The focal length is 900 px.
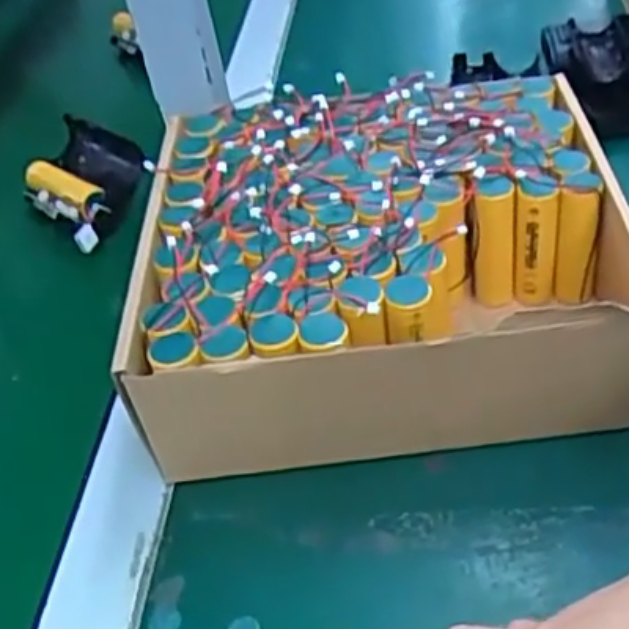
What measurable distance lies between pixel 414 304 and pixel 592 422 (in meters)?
0.104

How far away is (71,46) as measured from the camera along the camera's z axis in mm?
1375

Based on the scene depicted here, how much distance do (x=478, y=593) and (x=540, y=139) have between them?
9.75 inches

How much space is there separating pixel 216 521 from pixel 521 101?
28.9 cm

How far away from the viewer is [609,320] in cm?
36.6

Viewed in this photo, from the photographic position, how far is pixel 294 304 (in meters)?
0.404

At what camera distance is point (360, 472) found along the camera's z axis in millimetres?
422

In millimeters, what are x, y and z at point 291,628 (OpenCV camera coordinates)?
(-9, 130, 365)

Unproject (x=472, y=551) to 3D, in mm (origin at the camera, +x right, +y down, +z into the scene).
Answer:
(69, 103, 377)

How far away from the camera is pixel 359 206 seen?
0.458 meters

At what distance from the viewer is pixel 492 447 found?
16.55 inches

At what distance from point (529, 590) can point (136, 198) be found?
371 mm

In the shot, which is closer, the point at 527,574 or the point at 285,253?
the point at 527,574

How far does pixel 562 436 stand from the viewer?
417 millimetres

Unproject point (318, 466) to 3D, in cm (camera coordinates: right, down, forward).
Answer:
(0.3, 7.3, 42.7)

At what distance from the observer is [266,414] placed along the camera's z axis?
0.397 meters

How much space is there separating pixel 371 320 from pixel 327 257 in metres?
0.045

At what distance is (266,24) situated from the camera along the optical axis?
1025 mm

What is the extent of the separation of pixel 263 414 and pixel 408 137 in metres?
0.190
